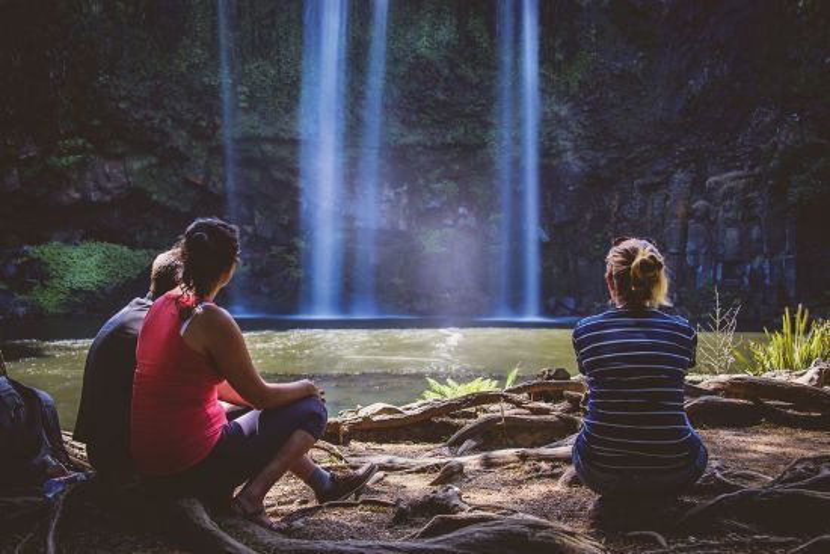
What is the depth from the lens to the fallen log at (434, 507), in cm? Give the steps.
Edge pixels: (390, 520), (468, 505)
Real size across the line of sight: about 34.7 cm
Apparent size = sqrt((468 - 390)^2 + (520 - 505)^2) = 79 px
Focal length: about 570 px
Distance = focal length * real size / apparent size = 570 * 34.7 / 79 = 250.4 cm
